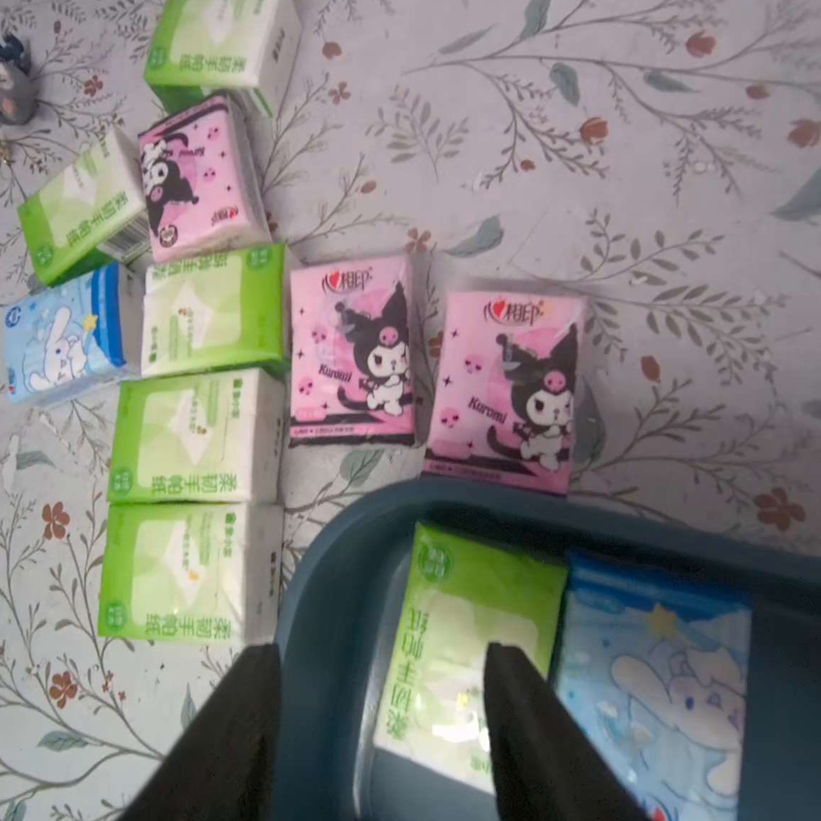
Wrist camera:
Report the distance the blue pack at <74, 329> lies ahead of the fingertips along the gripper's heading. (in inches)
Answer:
~6.5 inches
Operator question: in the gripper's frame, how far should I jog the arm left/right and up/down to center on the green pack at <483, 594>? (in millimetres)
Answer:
34 millimetres to the right; 38 millimetres down
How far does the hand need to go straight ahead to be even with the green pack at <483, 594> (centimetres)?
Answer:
~5.6 centimetres
